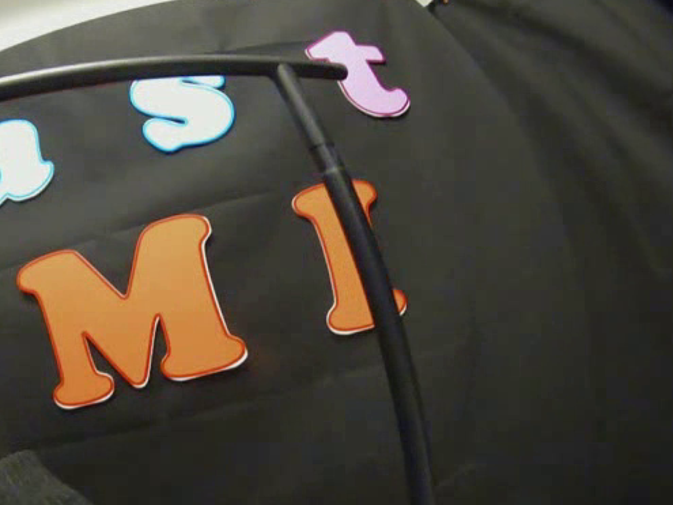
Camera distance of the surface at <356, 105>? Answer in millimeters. approx. 1004 mm
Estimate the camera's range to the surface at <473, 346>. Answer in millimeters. approx. 930 mm
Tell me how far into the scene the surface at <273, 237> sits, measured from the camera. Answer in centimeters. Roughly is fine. approx. 84 cm
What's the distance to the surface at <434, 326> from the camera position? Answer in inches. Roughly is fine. approx. 36 in
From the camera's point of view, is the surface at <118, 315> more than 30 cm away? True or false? true
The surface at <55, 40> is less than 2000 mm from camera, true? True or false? true
